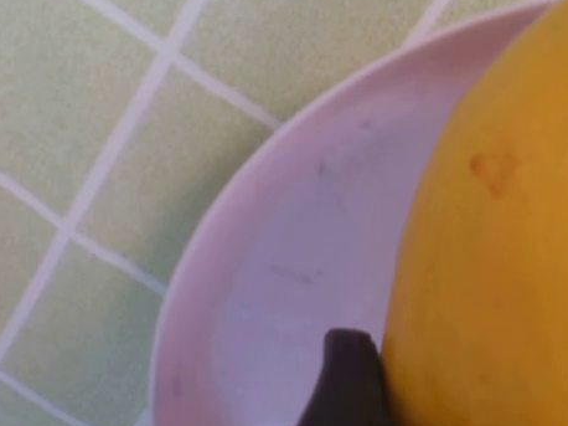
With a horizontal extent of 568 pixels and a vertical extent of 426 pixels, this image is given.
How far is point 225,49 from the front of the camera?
150 mm

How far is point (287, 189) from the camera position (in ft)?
0.50

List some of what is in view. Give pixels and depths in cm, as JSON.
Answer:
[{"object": "pink plate", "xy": [269, 297], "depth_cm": 16.6}]

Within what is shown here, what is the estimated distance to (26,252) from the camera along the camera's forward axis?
176mm

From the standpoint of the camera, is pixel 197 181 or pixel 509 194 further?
pixel 197 181

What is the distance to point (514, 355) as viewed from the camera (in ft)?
0.24

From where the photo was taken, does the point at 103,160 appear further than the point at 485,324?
Yes

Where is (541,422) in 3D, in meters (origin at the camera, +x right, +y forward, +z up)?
(0.024, 0.070, -0.020)

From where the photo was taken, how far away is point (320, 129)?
14.6 centimetres

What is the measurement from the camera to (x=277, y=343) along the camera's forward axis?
6.70 inches

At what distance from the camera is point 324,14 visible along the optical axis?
0.14m

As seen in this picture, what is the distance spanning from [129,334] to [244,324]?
0.099ft

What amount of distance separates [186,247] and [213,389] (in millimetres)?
34

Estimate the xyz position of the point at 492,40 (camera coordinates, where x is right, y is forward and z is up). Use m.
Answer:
(0.037, 0.134, 0.031)

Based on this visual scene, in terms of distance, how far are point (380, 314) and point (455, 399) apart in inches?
3.31

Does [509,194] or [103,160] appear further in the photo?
[103,160]

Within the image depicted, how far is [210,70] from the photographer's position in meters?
0.15

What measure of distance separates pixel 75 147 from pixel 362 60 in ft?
0.21
